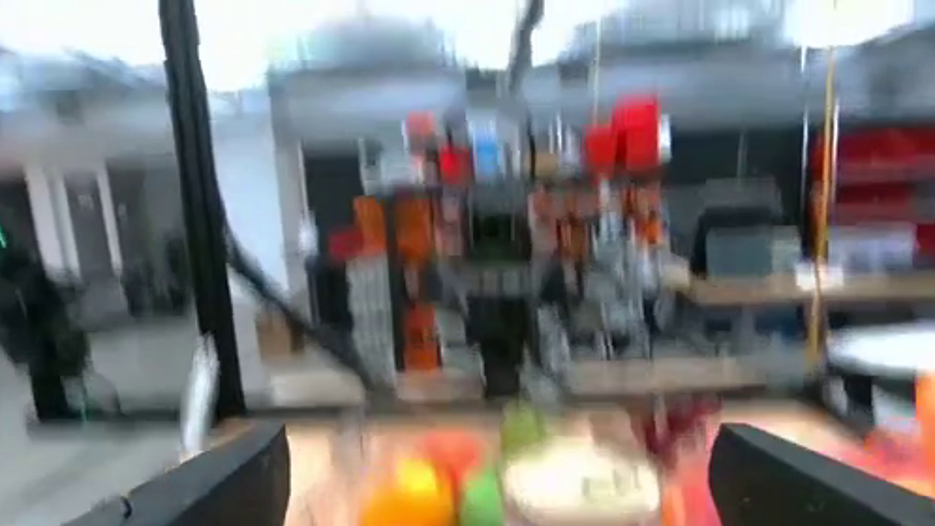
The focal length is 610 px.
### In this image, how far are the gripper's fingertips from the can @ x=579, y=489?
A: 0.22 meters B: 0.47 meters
A

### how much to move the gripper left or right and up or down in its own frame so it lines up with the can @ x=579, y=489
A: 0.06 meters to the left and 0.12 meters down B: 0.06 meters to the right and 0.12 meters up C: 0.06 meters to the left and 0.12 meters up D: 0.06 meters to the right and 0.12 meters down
D

